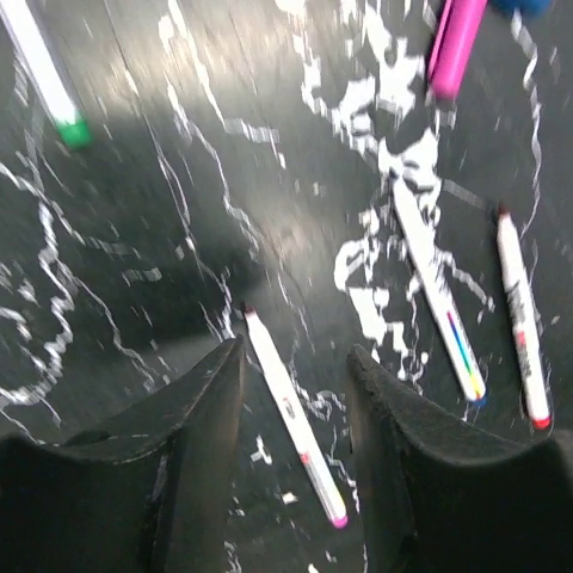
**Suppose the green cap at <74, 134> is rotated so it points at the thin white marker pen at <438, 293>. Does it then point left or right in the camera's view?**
Right.

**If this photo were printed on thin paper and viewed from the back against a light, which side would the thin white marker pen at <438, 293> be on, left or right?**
Left.

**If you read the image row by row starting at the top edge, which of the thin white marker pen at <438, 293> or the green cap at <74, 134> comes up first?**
The green cap.

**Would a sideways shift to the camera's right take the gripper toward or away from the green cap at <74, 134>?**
Away from.

